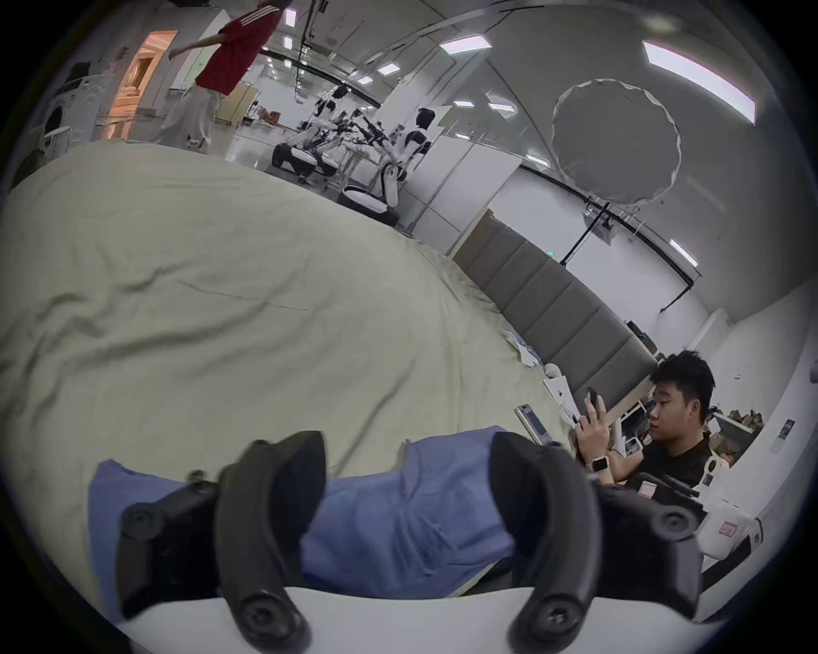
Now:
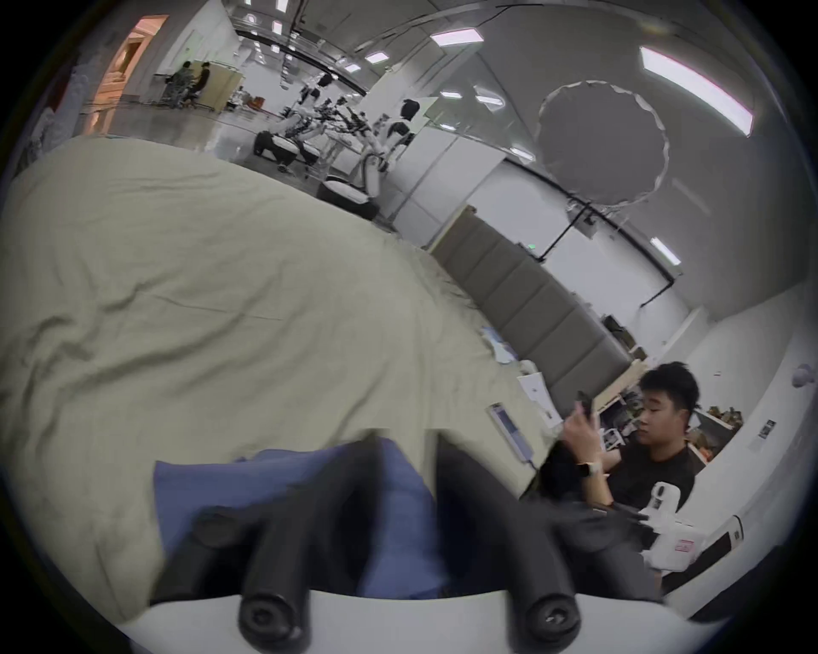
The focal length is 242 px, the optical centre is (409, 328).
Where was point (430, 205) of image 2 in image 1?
[449, 213]
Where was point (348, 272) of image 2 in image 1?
[373, 271]
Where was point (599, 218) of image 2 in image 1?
[616, 221]
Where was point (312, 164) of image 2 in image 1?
[330, 176]
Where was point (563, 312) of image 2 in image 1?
[586, 314]
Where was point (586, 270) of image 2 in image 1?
[606, 276]
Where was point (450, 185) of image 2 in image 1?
[468, 193]
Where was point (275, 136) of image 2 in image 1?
[293, 147]
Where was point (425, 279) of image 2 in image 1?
[448, 283]
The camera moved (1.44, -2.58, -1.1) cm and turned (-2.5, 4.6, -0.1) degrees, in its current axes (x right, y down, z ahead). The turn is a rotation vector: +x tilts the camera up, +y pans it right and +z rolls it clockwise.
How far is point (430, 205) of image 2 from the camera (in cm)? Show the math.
In image 1: (449, 213)
Lens distortion: too large to triangulate
Depth by eye ≈ 297.6 cm
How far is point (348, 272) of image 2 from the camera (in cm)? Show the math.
In image 1: (373, 271)
Lens distortion: small
With the camera's turn undone = (373, 271) rotated by (2.5, -4.6, 0.1) degrees = (352, 259)
Disparity in y = 259 - 272 = -13 px
Pixels from centre = 259 - 328 = -69 px
Depth = (focal length × move down - pixels from centre × move ahead) / disparity = (242 × (-2.58) - (-69) × (-1.1)) / (-13) = (-624.36 - 75.9) / (-13) = -700.26 / (-13) = 53.9 cm
